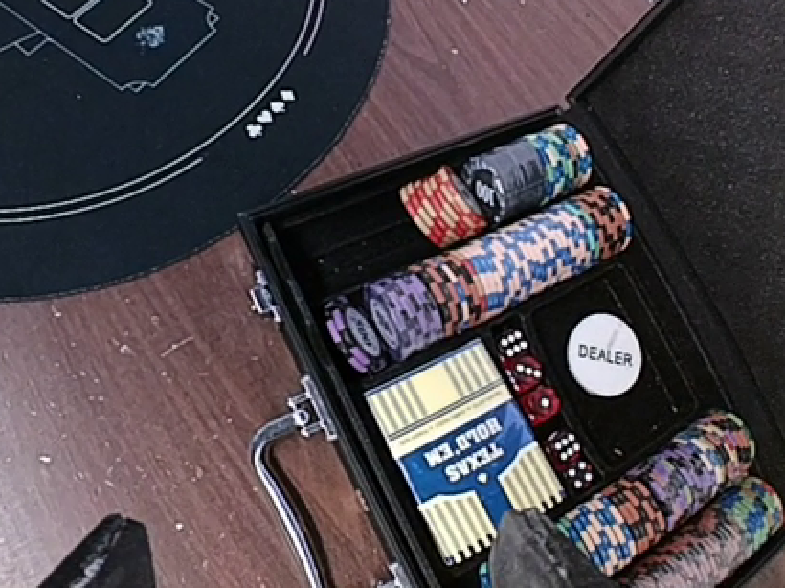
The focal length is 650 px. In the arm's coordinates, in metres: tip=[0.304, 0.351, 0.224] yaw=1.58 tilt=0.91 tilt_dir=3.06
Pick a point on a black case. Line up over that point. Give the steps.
Black case: pixel (745, 119)
Spot straight below the gripper: (272, 533)
Offset right in the image ≈ 0.235 m
Offset up in the image ≈ 0.174 m
Image right, in the arm's axes = (cos(yaw), sin(yaw)) = (cos(1.58), sin(1.58)) = (-0.009, 1.000)
Image up, in the arm's axes = (-sin(yaw), cos(yaw)) = (-1.000, -0.009)
Move = offset right * image right + offset up * image up = 0.235 * (-0.009, 1.000) + 0.174 * (-1.000, -0.009) = (-0.176, 0.233) m
Goal = tip + move = (0.304, 0.351) + (-0.176, 0.233) = (0.128, 0.584) m
Distance to move = sqrt((-0.176)^2 + 0.233^2) = 0.292 m
Already lined up (within 0.02 m)? 0.292 >= 0.02, so no
